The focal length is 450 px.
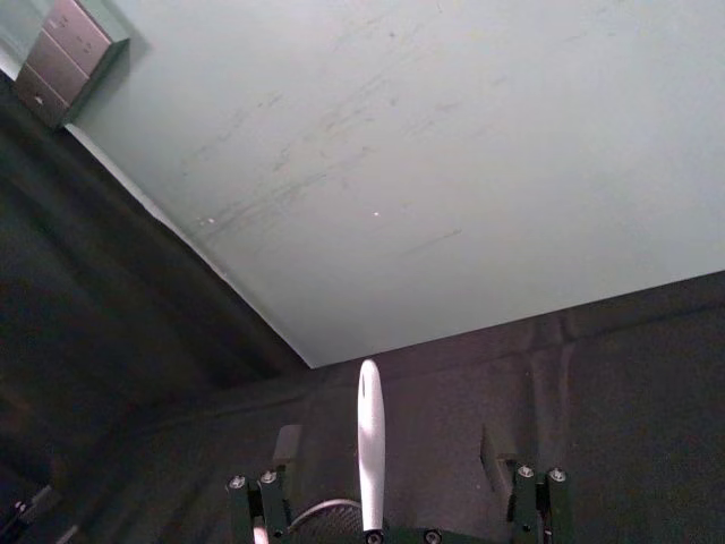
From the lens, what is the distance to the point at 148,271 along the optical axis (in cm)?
91.0

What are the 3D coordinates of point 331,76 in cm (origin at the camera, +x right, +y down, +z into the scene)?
(-4.3, -27.9, 63.2)

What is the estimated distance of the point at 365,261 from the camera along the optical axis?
83.3cm

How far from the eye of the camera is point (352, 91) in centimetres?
63.6

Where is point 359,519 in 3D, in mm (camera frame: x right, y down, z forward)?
(-1, 129, 232)

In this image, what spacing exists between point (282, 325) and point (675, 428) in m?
0.862

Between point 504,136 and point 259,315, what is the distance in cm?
65.6

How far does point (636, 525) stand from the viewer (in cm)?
24.4

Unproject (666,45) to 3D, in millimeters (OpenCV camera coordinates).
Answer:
(341, -255, 496)

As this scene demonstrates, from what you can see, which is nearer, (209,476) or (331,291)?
(209,476)

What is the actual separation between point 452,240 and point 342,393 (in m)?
0.365

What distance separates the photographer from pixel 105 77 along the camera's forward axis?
74.7 cm

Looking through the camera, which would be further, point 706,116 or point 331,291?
point 331,291

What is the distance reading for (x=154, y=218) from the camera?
2.969ft

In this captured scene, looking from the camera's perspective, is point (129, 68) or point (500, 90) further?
point (129, 68)

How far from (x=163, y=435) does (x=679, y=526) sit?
0.681 meters

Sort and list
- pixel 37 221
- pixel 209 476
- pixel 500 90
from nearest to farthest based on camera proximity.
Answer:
pixel 209 476
pixel 500 90
pixel 37 221

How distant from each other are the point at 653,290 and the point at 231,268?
0.809m

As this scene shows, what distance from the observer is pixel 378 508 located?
18.7 centimetres

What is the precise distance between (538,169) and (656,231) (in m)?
0.193

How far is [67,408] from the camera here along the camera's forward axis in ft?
2.773

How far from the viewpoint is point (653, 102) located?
1.749ft

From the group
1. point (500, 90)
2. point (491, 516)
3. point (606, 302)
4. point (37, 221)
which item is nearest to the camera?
point (491, 516)
